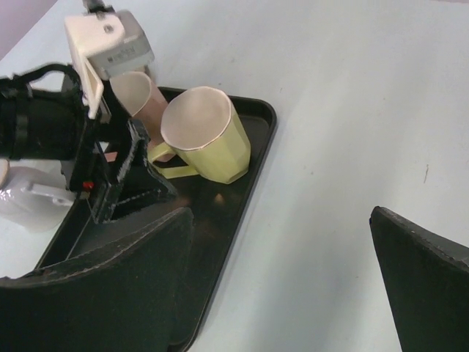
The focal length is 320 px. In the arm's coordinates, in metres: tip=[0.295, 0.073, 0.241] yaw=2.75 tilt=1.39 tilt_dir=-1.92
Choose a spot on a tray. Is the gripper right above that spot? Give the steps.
Tray: pixel (216, 201)
Spot straight below the gripper: (320, 291)
Error right in the picture ≈ -0.130 m
Error up in the picture ≈ 0.115 m
Picture right, in the arm's axes = (cos(yaw), sin(yaw)) = (cos(2.75), sin(2.75)) = (-0.924, 0.382)
Picture up, in the arm's axes = (-sin(yaw), cos(yaw)) = (-0.382, -0.924)
Move = error right · picture right + error up · picture up = -0.130 · (-0.924, 0.382) + 0.115 · (-0.382, -0.924) = (0.076, -0.156) m
New position = tip + move = (0.295, 0.073) + (0.076, -0.156) = (0.371, -0.083) m
Length of the move = √(0.076² + (-0.156)²) = 0.174 m
Lined up (within 0.02 m)? 0.174 ≥ 0.02, so no
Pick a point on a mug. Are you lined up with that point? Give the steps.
Mug: pixel (203, 132)
Spot straight below the gripper: (320, 291)
Error right in the picture ≈ -0.112 m
Error up in the picture ≈ 0.153 m
Picture right, in the arm's axes = (cos(yaw), sin(yaw)) = (cos(2.75), sin(2.75)) = (-0.924, 0.382)
Picture up, in the arm's axes = (-sin(yaw), cos(yaw)) = (-0.382, -0.924)
Move = error right · picture right + error up · picture up = -0.112 · (-0.924, 0.382) + 0.153 · (-0.382, -0.924) = (0.045, -0.184) m
New position = tip + move = (0.295, 0.073) + (0.045, -0.184) = (0.340, -0.111) m
Length of the move = √(0.045² + (-0.184)²) = 0.189 m
Lined up (within 0.02 m)? 0.189 ≥ 0.02, so no
